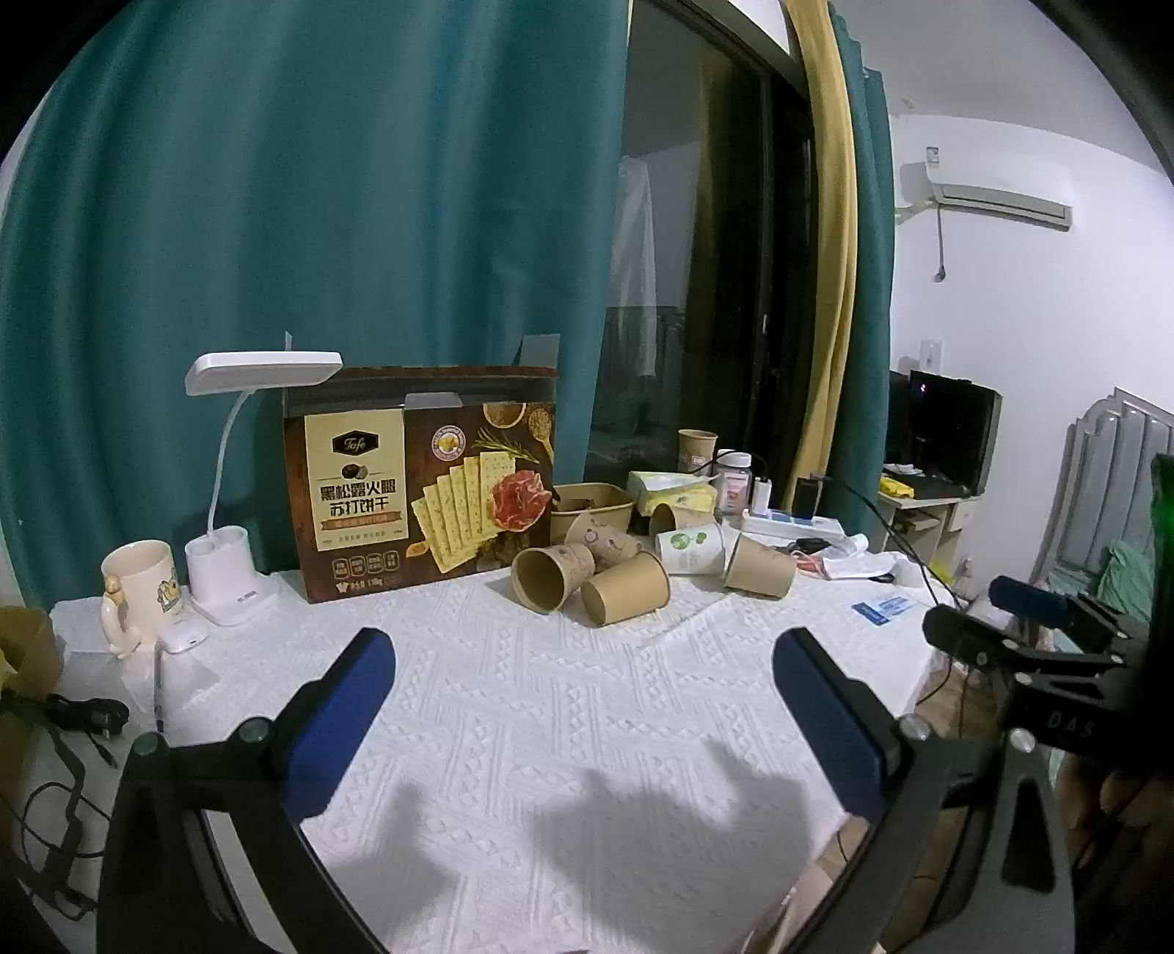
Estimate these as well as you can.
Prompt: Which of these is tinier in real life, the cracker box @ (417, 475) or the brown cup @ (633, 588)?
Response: the brown cup

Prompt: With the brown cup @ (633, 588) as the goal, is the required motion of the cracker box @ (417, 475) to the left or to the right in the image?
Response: right

